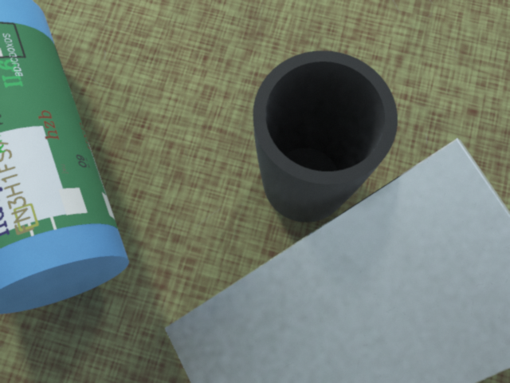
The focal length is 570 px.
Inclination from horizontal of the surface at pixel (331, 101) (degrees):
86°
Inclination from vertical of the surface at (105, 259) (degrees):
1°
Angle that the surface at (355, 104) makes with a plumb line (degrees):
3°
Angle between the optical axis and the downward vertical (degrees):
17°
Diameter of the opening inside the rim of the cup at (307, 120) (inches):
1.8 in
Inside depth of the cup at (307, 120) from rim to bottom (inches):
3.2 in
